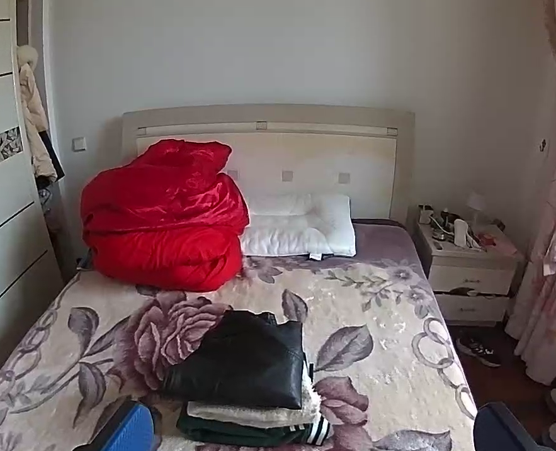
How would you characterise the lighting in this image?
The room is evenly lit with soft light, and the main objects are clearly visible.
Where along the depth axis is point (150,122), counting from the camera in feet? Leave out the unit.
5.1
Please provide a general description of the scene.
The photo shows a bedroom with a bed covered in a floral-patterned spread. Folded red bedding and a white pillow rest near the headboard, and a stack of folded items topped by a black one lies toward the front. A nightstand holding various small items stands to the right of the bed.
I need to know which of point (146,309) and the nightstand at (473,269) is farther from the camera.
nightstand at (473,269)
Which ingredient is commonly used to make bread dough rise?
Yeast.
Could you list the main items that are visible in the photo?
The visible items include a bed, red bedding, a white pillow, a stack of folded items, a nightstand, a curtain and part of a wardrobe.
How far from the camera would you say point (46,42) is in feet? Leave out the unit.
4.8
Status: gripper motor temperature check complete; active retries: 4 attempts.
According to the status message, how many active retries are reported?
The status message reports 4 attempts.
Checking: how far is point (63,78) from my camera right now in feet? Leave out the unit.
5.1
